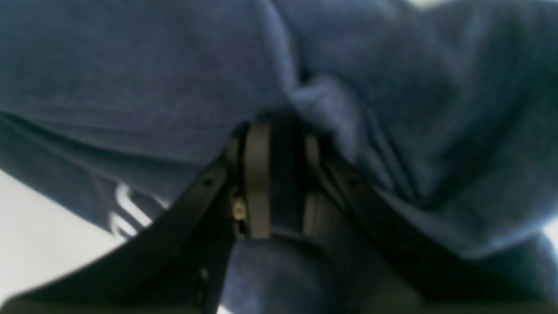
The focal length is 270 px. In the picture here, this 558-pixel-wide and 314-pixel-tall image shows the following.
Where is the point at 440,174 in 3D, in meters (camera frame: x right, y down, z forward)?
(0.061, 0.007, 0.102)

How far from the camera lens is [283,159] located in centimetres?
11.0

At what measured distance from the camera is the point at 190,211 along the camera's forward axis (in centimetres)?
7.0

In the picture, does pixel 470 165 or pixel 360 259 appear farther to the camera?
pixel 470 165

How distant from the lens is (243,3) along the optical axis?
10.3 centimetres

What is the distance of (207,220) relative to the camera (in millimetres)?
72

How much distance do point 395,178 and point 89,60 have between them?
13.7cm

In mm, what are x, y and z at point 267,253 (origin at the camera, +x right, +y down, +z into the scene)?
(-5, 42, 118)

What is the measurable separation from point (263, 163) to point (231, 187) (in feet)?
0.042

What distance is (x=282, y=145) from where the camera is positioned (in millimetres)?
110

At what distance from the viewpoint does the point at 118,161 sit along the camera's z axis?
0.414 ft

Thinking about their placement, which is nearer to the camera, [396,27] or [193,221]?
[193,221]

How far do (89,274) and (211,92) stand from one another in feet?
0.262

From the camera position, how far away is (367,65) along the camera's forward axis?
0.102 m

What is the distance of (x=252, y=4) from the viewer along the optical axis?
102mm

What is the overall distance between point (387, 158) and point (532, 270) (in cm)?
6.1

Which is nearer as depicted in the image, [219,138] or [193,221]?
[193,221]

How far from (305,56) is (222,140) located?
48mm

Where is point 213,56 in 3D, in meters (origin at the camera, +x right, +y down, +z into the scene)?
(-0.027, -0.041, 0.111)

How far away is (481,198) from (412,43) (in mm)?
60

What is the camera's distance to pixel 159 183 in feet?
0.398
